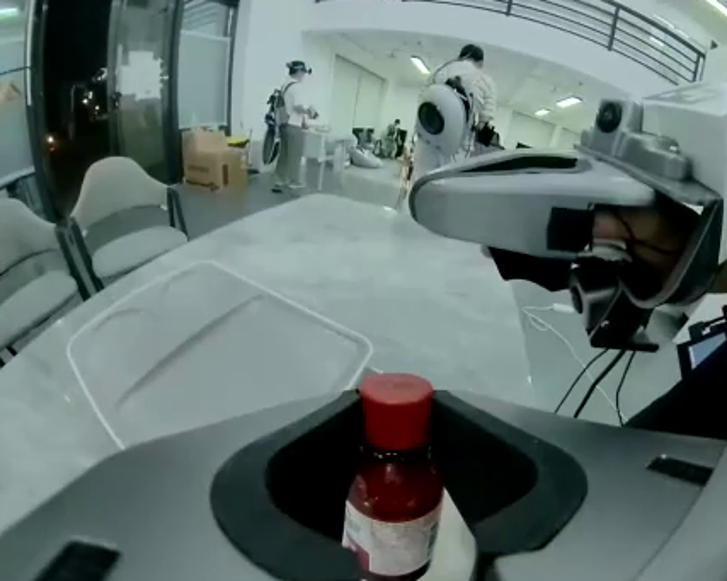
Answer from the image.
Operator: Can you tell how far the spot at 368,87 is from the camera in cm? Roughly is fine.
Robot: 479 cm
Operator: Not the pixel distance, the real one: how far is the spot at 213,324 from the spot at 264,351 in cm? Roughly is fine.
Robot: 10 cm
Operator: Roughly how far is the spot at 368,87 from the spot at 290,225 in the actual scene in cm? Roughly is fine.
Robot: 601 cm
